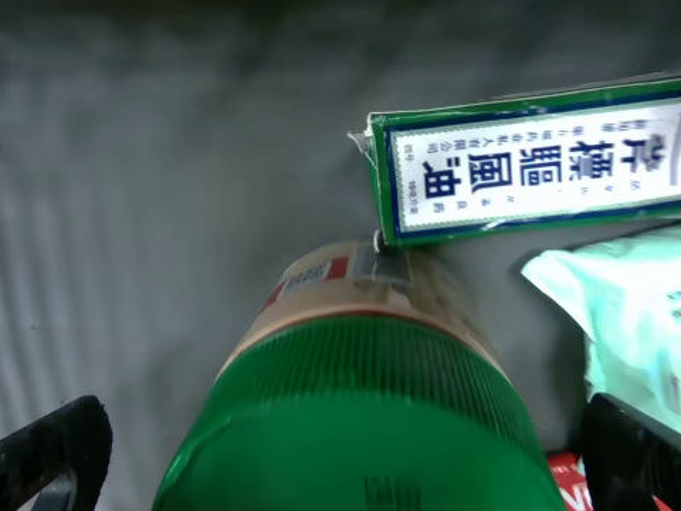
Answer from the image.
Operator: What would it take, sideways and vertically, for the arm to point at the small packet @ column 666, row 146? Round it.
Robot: right: 7 centimetres / up: 5 centimetres
